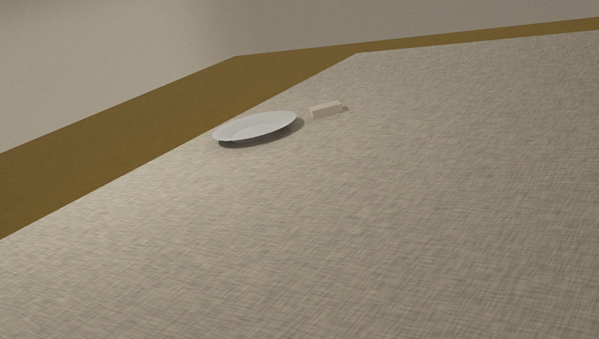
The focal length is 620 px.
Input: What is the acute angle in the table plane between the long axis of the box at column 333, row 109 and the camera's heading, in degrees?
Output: 86°
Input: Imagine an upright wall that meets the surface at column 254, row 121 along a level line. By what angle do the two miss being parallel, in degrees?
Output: 68°
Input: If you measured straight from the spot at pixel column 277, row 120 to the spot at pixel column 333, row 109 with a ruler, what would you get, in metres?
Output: 0.111m
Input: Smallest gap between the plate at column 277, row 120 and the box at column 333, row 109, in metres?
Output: 0.030m
